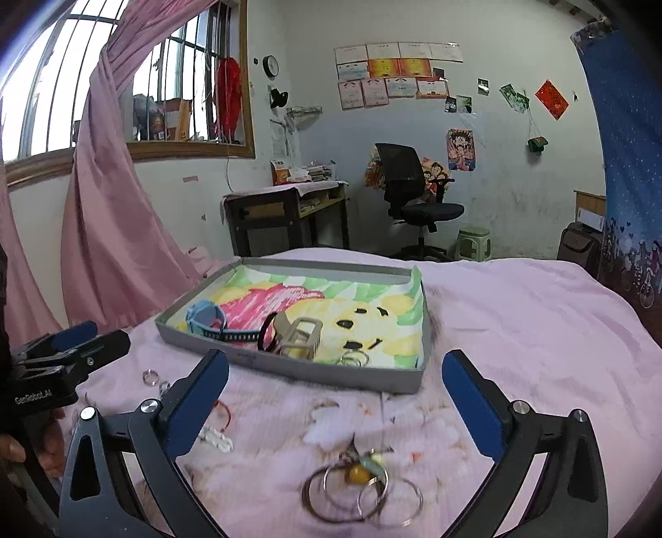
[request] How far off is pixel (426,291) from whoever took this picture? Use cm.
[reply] ~42.1 centimeters
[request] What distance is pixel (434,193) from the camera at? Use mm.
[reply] ~1936 millimeters
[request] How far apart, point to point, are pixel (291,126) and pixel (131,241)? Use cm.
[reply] ~179.1 centimeters
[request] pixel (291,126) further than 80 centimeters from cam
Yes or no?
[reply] yes
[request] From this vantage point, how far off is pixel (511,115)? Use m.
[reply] ~1.451 meters
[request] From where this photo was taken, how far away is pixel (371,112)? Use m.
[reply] ~1.803 meters
